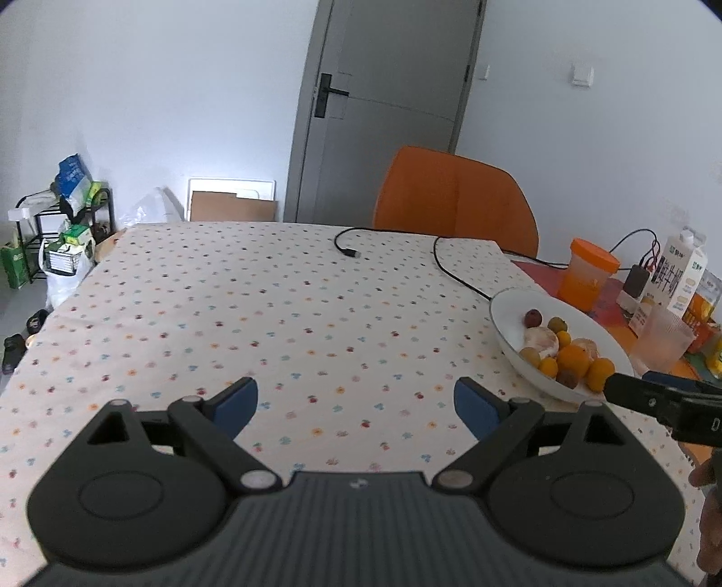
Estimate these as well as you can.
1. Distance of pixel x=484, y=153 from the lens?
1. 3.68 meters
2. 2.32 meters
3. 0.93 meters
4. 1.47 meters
4
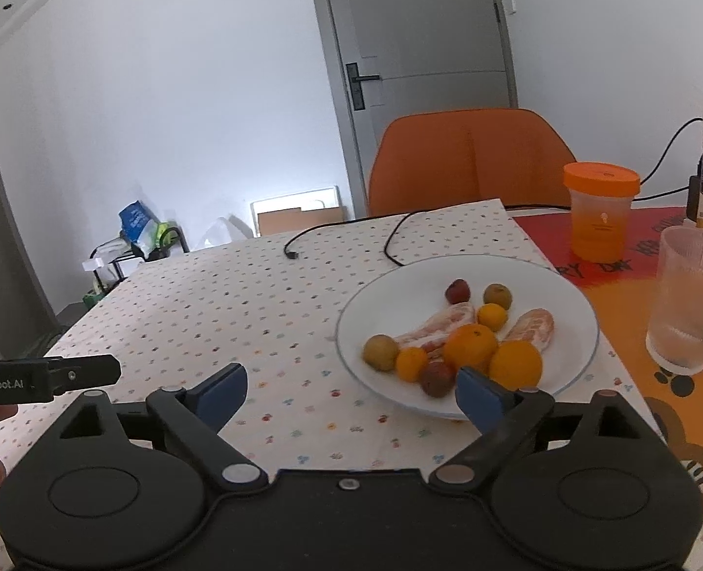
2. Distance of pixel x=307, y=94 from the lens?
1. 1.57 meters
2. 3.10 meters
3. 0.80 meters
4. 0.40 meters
1
